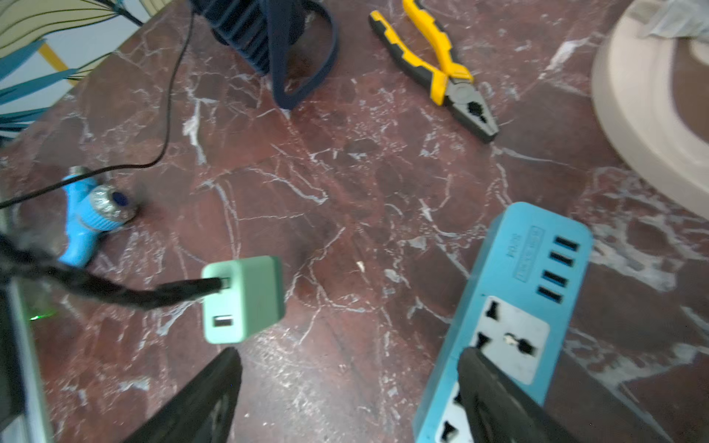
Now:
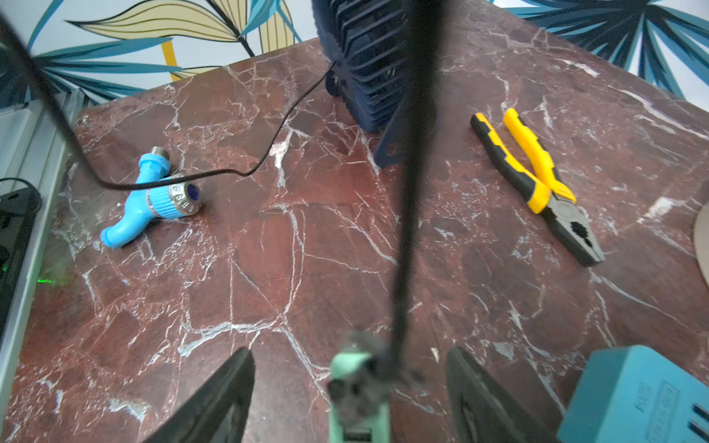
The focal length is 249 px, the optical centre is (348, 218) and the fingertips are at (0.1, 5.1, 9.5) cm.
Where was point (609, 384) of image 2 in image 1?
[491, 243]
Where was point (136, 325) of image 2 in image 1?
[119, 325]
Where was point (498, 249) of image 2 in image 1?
[407, 154]
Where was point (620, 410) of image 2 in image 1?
[494, 261]
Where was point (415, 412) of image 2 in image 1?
[350, 316]
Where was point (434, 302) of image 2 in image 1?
[355, 223]
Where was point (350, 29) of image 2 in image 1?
out of view
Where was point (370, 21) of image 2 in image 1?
out of view
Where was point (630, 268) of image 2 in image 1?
[529, 130]
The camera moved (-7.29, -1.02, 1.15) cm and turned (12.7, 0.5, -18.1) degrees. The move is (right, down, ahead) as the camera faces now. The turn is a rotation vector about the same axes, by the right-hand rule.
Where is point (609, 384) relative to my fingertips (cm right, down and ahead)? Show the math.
In image 1: (491, 243)
Lens distortion: small
Without the rotation = (491, 243) rotated by (-12.7, -0.5, 18.1) degrees = (473, 347)
Disparity in x = 473 - 609 = -136 px
Pixels from centre = 473 - 348 = 125 px
Depth = (focal length * move right - pixels from centre * move ahead) / disparity = (249 * (-7.29) - 125 * 1.15) / (-136) = (-1815.21 - 143.75) / (-136) = -1958.96 / (-136) = 14.4 cm
Right of the camera ≈ 15.2 cm
Down from the camera ≈ 9.0 cm
Offset = (right, down, depth) - fingertips = (15.2, 9.0, 14.4) - (0.1, 5.1, 9.5) = (15.1, 3.9, 4.9) cm
If I closed now, would that point be between the fingertips? no
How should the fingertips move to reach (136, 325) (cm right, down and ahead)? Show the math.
In image 1: (119, 325)
Lens distortion: small
Without the rotation = (119, 325) rotated by (-12.7, -0.5, 18.1) degrees = (60, 308)
Disparity in x = 60 - 136 = -76 px
Pixels from centre = 60 - 348 = -288 px
Depth = (focal length * move right - pixels from centre * move ahead) / disparity = (249 * (-7.29) - (-288) * 1.15) / (-76) = (-1815.21 - (-331.2)) / (-76) = -1484.01 / (-76) = 19.5 cm
Right of the camera ≈ -16.6 cm
Down from the camera ≈ 7.9 cm
Offset = (right, down, depth) - fingertips = (-16.6, 7.9, 19.5) - (0.1, 5.1, 9.5) = (-16.7, 2.8, 10.0) cm
If I closed now, would that point be between the fingertips? no
